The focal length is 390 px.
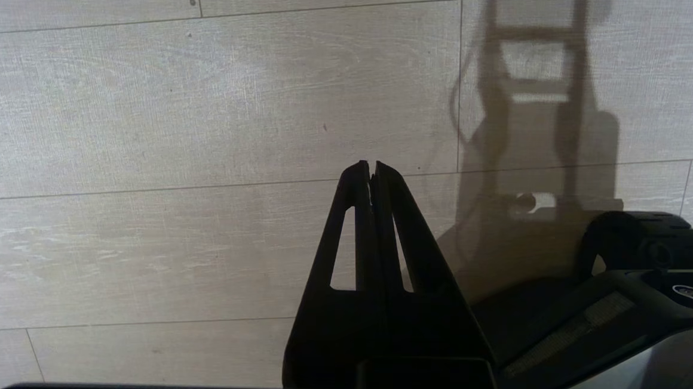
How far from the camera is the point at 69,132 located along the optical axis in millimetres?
462

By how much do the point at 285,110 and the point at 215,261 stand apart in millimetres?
223

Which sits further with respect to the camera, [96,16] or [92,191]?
[92,191]

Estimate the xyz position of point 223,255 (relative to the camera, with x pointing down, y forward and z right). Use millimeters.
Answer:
(80, 513, -164)

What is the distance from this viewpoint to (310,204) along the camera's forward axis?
0.493 metres

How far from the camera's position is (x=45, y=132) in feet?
1.515

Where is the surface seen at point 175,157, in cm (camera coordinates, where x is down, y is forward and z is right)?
(-4.6, 47.3, -21.0)

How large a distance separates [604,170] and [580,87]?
110 millimetres

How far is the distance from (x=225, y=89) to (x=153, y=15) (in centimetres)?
10.9

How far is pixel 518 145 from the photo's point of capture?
0.473 meters

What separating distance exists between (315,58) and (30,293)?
0.514m

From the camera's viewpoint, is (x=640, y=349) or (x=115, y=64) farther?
(x=115, y=64)

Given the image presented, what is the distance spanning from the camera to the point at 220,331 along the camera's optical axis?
55.1 centimetres

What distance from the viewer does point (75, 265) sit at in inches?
20.41

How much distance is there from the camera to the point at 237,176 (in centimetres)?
48.0

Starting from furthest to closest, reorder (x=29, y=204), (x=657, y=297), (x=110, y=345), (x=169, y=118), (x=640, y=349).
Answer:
(x=110, y=345)
(x=29, y=204)
(x=169, y=118)
(x=657, y=297)
(x=640, y=349)

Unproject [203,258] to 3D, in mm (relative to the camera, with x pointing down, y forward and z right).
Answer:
(85, 515, -191)

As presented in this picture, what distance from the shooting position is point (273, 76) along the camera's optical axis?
0.444m

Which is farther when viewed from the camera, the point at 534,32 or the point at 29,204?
the point at 29,204

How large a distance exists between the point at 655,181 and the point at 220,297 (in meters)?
0.582

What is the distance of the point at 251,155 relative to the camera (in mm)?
472

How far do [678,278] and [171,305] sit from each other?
1.862ft

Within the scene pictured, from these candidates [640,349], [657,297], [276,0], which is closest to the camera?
[640,349]
